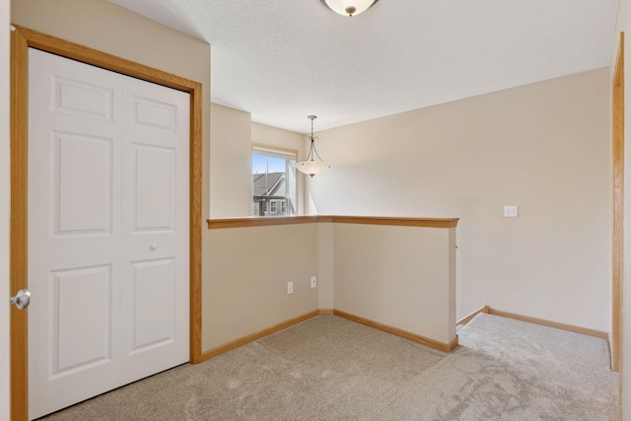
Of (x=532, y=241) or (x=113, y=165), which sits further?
(x=532, y=241)

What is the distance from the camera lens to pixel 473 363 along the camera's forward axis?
88.7 inches

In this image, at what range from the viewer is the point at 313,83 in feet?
10.4

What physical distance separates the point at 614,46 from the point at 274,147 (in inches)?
158

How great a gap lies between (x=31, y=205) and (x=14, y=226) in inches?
5.8

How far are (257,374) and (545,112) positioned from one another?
3.50 meters

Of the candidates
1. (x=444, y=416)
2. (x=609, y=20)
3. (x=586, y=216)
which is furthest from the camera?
(x=586, y=216)

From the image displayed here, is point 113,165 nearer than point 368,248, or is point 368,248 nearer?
point 113,165

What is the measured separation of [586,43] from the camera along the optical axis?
2340 millimetres

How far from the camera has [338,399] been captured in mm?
1836

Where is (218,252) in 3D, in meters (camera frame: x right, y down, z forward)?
(-0.76, 0.33, 2.41)

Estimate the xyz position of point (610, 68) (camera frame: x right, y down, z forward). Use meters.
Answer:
(2.50, -1.20, 2.60)

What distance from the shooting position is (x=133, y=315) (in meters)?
2.02

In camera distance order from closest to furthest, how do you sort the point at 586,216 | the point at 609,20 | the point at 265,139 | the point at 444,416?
the point at 444,416 → the point at 609,20 → the point at 586,216 → the point at 265,139

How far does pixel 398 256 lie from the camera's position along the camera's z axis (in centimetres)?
274

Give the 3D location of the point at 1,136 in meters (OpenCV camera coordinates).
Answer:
(-0.74, -0.17, 0.72)

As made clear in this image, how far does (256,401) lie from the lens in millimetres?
1823

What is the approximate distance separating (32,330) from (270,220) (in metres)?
1.68

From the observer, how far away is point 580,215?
2.86m

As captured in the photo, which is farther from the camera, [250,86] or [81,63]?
[250,86]

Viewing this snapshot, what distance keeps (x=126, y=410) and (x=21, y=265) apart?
3.20 feet

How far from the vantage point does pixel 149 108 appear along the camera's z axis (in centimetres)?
208

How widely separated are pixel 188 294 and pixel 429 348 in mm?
1932
